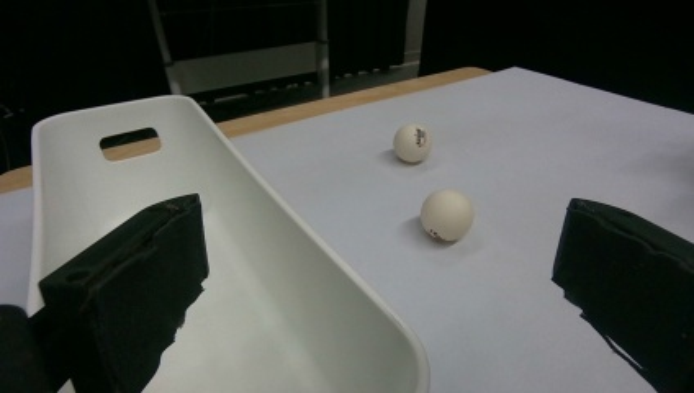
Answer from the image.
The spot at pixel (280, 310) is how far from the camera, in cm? 21.7 cm
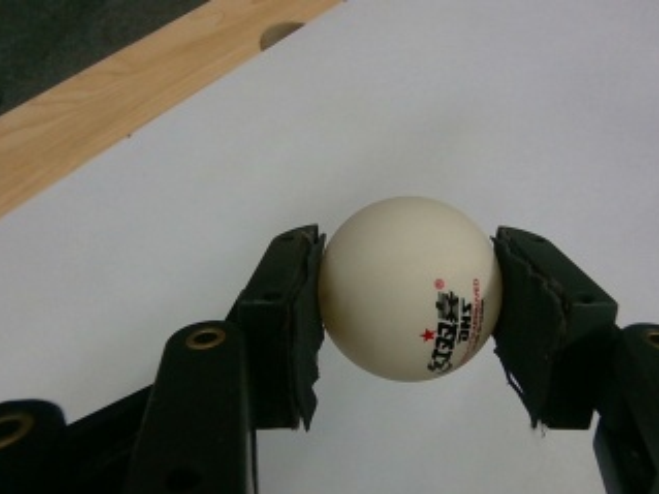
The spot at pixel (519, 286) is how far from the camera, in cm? 7.4 cm
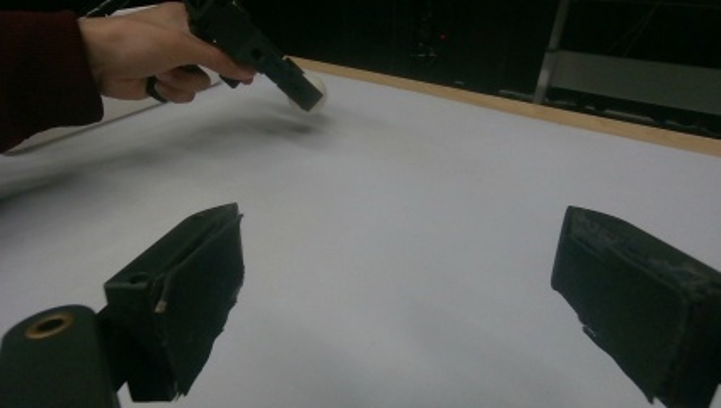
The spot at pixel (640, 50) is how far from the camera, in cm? 150.0 cm
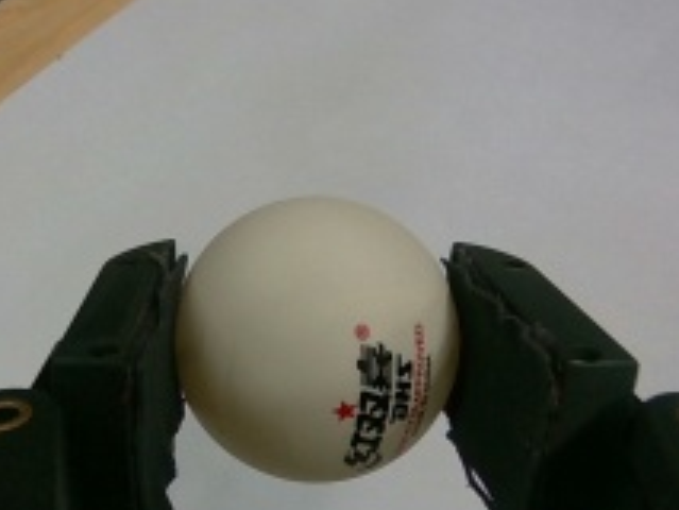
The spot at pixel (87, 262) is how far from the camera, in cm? 31.4 cm
